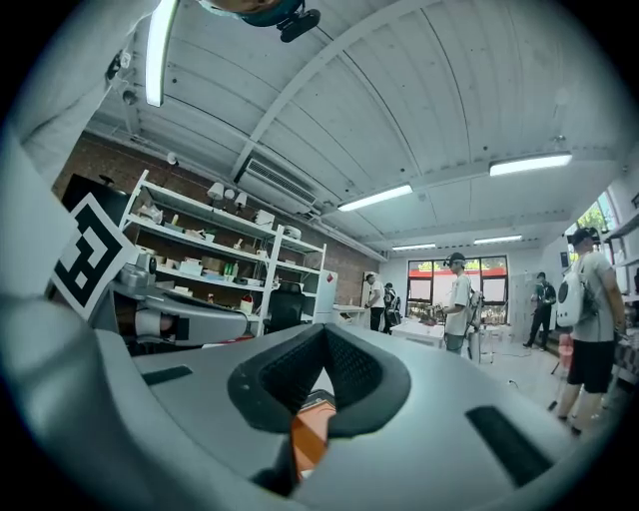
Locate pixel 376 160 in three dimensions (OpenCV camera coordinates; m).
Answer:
(0.716, -1.259, 1.849)

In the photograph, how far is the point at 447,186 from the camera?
190.7 cm

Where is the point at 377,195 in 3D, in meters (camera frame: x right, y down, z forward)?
(0.743, -0.787, 1.995)

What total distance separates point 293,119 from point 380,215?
8.450 feet

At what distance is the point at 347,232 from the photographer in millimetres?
4549

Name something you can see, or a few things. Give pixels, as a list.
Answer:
- orange box (309, 435)

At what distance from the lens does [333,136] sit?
159.7 centimetres

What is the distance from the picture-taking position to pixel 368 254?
16.322ft

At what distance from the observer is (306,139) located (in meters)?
1.686

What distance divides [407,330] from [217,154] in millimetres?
3809

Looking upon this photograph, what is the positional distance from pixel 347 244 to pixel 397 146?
2.988 m

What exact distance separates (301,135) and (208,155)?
1.739 metres

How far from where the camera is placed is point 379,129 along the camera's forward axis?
54.49 inches

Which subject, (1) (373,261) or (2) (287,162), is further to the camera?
(1) (373,261)

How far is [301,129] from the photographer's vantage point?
1544 mm

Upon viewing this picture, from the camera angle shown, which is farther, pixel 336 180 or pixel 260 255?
pixel 336 180

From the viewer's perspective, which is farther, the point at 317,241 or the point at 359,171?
the point at 317,241

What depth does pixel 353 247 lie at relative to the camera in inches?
179.42
